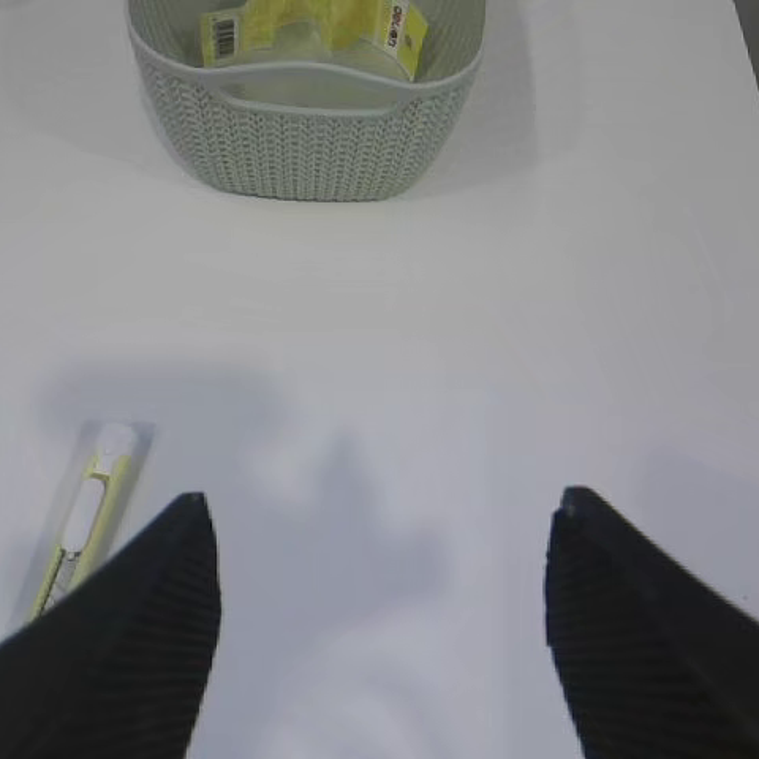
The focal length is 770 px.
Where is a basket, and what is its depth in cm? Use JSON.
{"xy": [249, 146], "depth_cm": 33.8}
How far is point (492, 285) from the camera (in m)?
0.377
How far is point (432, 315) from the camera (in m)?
0.365
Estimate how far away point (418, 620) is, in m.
0.302
